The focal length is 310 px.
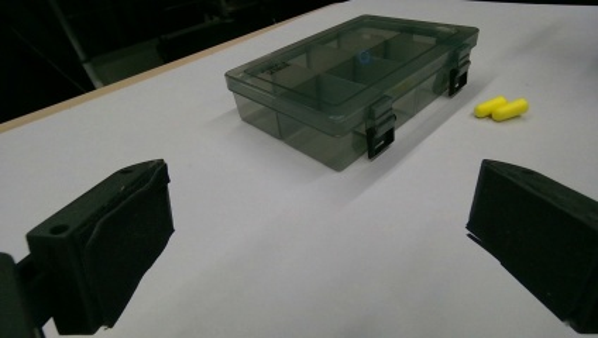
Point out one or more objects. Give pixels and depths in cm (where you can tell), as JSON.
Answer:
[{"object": "box", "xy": [353, 80]}, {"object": "earplugs", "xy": [502, 107], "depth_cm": 23.8}]

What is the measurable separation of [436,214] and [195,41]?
1327mm

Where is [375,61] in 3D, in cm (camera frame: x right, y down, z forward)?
(6.7, -9.2, 26.2)

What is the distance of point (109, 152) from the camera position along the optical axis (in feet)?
0.905

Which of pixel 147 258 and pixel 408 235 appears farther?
pixel 408 235

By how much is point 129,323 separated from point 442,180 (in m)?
0.197

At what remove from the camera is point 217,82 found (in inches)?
14.68

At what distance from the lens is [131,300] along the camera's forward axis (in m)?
0.159

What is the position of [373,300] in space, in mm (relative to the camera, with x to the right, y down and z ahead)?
(36, 63, 144)

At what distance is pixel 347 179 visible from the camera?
0.211 metres

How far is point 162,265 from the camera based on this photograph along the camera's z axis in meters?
0.174

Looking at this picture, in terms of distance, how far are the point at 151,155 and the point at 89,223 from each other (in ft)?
0.726

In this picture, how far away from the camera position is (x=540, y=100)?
26.0 cm

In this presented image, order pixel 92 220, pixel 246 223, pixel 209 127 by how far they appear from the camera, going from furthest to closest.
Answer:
pixel 209 127
pixel 246 223
pixel 92 220

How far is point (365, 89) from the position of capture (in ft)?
0.705

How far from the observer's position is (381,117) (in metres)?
0.208

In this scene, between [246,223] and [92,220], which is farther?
[246,223]

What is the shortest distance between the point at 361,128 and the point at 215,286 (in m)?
0.133
